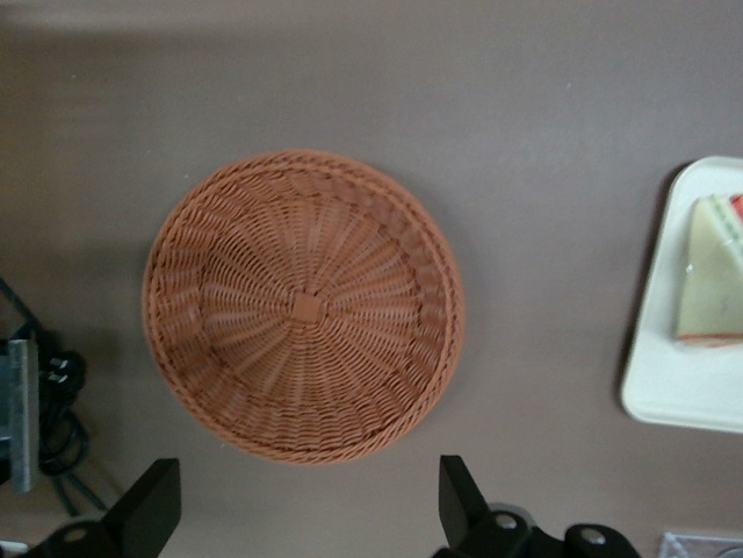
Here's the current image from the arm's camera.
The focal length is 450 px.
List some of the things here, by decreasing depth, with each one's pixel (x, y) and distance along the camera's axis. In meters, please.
1. white tray: [669, 381]; 0.460 m
2. brown wicker basket: [301, 306]; 0.451 m
3. cake slice: [711, 309]; 0.423 m

